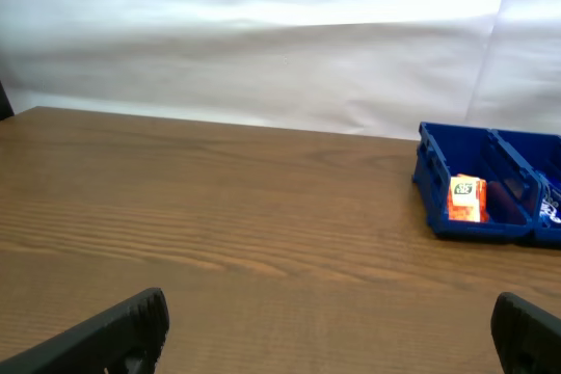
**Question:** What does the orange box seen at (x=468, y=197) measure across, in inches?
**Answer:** 1.7

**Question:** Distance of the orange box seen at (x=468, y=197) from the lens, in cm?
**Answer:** 37.7

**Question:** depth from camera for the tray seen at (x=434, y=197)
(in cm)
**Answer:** 38.6

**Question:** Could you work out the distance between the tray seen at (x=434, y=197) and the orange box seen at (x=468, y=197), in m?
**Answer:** 0.036

